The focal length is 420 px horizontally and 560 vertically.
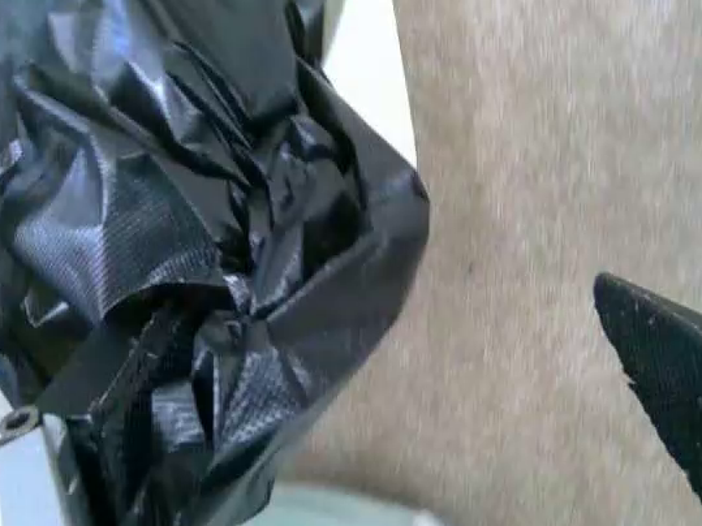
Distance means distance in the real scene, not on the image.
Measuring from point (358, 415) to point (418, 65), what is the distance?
10.86 inches

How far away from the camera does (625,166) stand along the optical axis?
37.1cm

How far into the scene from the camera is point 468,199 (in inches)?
16.13

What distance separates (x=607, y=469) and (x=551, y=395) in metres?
0.060

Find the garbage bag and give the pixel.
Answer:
[202,214]

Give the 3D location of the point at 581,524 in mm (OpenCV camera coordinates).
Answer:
(193, 164, 349)

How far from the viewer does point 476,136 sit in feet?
1.363

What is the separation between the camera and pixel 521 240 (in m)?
0.390

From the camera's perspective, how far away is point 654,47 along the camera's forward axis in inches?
14.83

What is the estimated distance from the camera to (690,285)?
0.345 m

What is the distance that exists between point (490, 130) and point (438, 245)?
0.098m

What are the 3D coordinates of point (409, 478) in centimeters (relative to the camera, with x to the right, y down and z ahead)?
(5.5, 15.2, 39.5)

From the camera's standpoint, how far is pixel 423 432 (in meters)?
0.396

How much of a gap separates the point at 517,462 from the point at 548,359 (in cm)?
7.3

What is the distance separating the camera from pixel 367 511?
384mm
